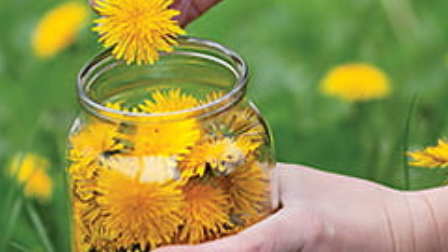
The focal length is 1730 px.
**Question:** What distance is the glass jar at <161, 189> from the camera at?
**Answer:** about 76.4 centimetres

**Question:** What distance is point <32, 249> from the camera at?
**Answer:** about 98.0 centimetres

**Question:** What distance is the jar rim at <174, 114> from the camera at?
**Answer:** about 76.4 centimetres

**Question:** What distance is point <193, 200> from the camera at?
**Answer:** about 77.1 centimetres

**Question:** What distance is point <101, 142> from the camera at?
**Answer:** about 78.7 centimetres

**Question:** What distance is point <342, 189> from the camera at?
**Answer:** about 83.5 centimetres

